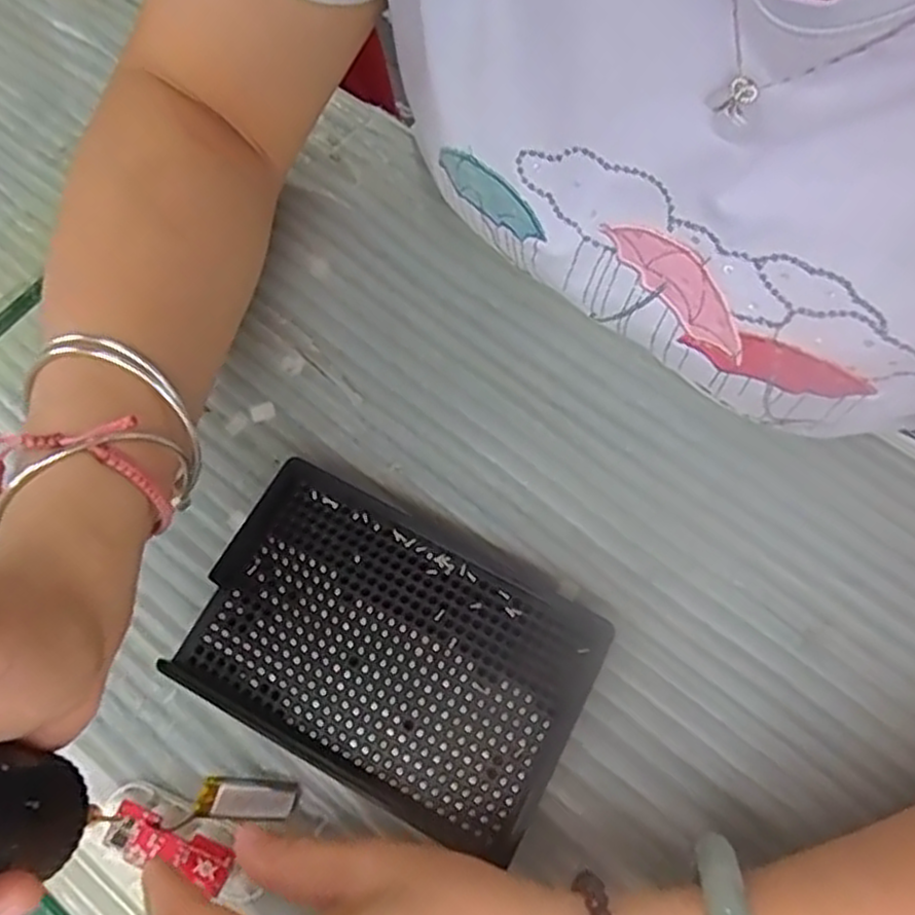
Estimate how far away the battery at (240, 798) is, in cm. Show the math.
Edge pixels: (197, 796), (297, 802)
Real size: about 3.5 cm
Apparent size = sqrt((297 - 197)^2 + (802 - 796)^2) = 100 px
Focal length: about 760 px
Depth = focal length * real size / apparent size = 760 * 3.5 / 100 = 26.6 cm
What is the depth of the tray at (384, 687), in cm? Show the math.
Edge pixels: (211, 567), (562, 751)
Real size: about 14.7 cm
Apparent size = sqrt((562 - 211)^2 + (751 - 567)^2) = 396 px
Depth = focal length * real size / apparent size = 760 * 14.7 / 396 = 28.2 cm
